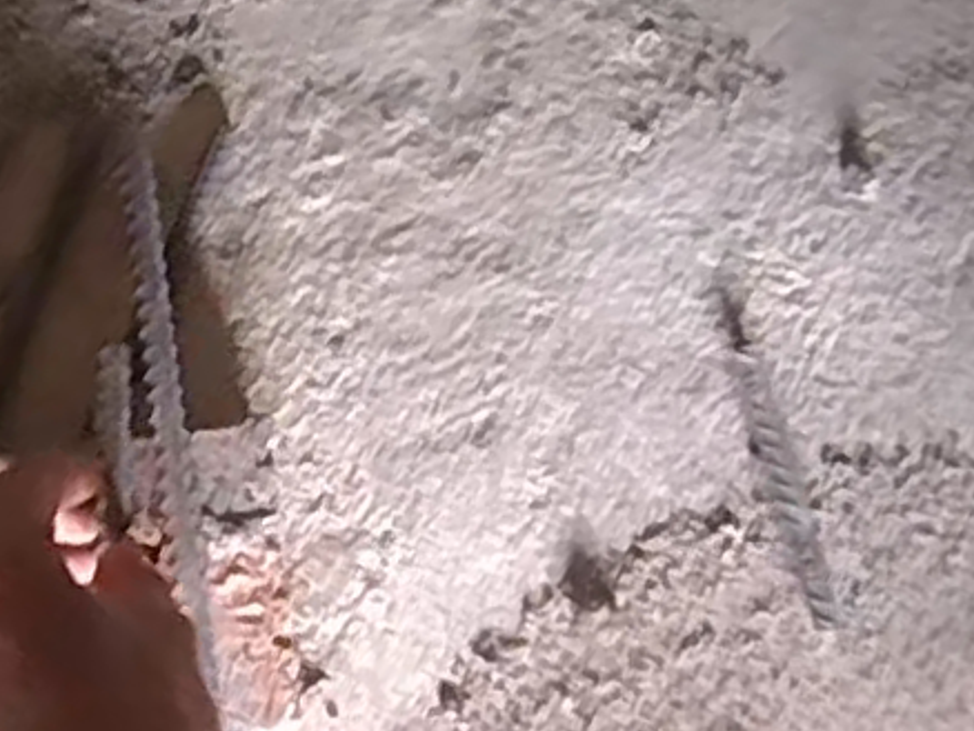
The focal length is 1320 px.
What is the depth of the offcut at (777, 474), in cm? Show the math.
Opposite edges: (742, 348), (827, 633)
Physical span: about 10.2 cm
Apparent span = sqrt((827 - 742)^2 + (633 - 348)^2) = 297 px
Distance from the camera = focal length * physical span / apparent span = 1320 * 10.2 / 297 = 45.3 cm
